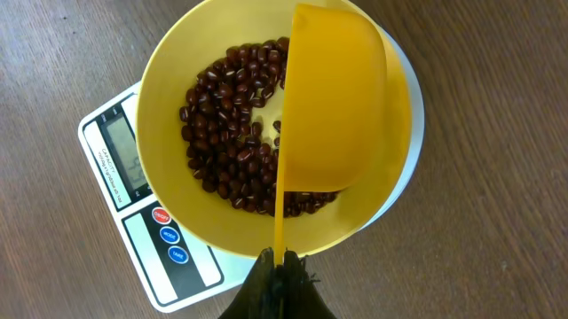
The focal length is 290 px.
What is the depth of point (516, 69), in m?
0.190
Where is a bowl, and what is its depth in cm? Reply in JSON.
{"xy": [225, 23], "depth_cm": 14.0}
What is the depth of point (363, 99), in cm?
9.9
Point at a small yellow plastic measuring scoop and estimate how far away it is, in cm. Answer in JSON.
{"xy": [335, 73], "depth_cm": 9.6}
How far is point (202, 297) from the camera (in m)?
0.190
